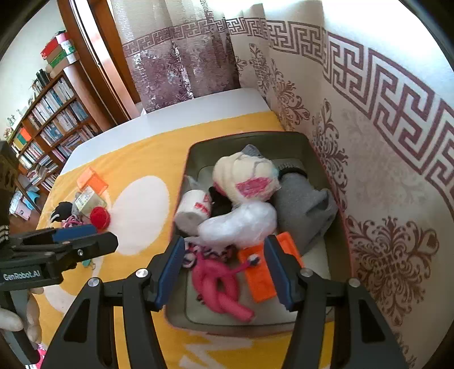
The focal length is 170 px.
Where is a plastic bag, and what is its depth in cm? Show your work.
Location: (241, 224)
Endpoints: (226, 214), (241, 249)
Size in the image = √((241 - 226)² + (249 - 214)²) = 38 px
Actual size ≈ 3.4 cm
Depth = focal length · actual size / size in the image = 170 · 3.4 / 38 = 15.2 cm
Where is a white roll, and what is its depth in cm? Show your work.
Location: (194, 210)
Endpoints: (184, 233), (202, 190)
Size in the image = √((202 - 184)² + (233 - 190)²) = 47 px
Actual size ≈ 5.2 cm
Depth = focal length · actual size / size in the image = 170 · 5.2 / 47 = 18.8 cm
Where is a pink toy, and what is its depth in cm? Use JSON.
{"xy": [218, 286], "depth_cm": 16.7}
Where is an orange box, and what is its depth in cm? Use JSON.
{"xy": [260, 275], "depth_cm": 13.9}
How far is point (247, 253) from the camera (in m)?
0.152
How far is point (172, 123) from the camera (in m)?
0.420
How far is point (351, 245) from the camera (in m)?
0.153
